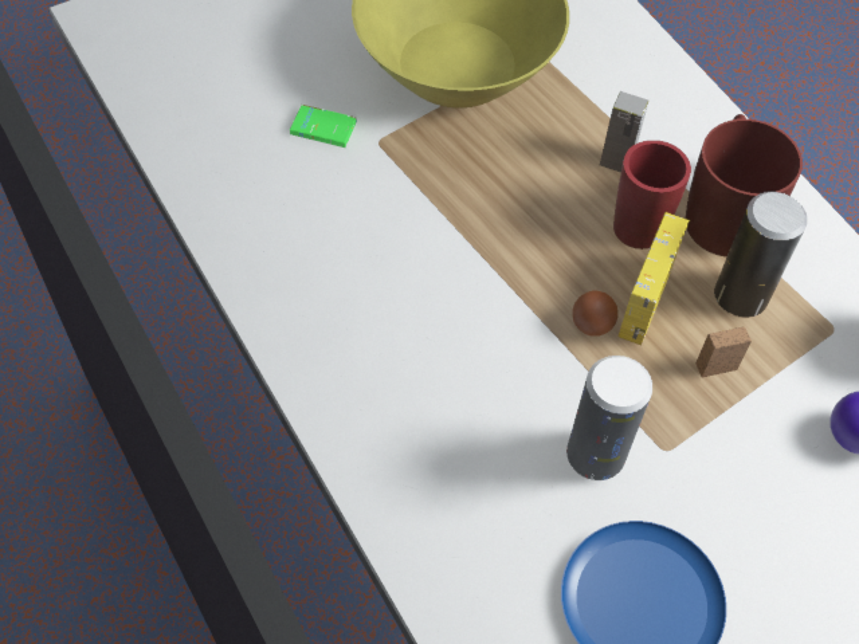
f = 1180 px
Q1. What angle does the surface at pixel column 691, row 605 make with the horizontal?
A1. 0°

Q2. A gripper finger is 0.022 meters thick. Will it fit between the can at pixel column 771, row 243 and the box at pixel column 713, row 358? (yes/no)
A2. yes

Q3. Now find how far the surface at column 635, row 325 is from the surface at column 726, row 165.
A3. 0.213 meters

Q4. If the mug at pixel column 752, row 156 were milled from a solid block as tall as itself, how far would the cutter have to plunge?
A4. 0.098 meters

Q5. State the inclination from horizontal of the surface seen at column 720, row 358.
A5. 90°

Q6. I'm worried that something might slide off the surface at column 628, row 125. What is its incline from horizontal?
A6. 90°

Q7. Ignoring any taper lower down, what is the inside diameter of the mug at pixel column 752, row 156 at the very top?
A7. 0.089 meters

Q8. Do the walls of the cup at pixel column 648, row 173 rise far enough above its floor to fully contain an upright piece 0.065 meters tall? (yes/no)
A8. yes

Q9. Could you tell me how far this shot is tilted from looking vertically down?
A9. 32°

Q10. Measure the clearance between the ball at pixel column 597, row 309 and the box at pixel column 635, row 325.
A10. 0.005 meters

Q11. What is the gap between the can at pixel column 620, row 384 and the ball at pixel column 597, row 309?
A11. 0.089 meters

